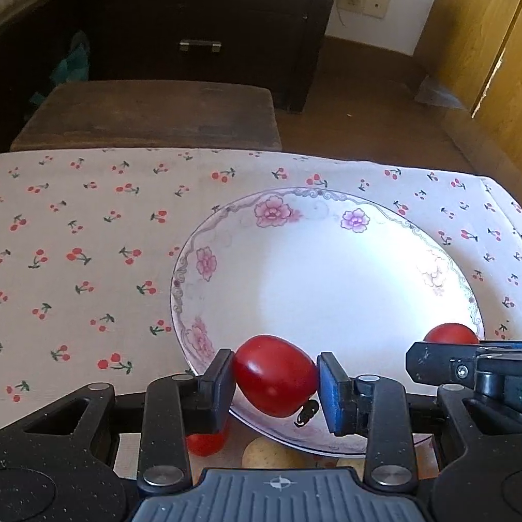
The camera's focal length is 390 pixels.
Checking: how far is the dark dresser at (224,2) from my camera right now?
67.6 centimetres
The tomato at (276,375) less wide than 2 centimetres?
no
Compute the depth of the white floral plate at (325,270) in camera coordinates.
25.8 centimetres
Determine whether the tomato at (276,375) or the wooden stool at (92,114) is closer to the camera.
the tomato
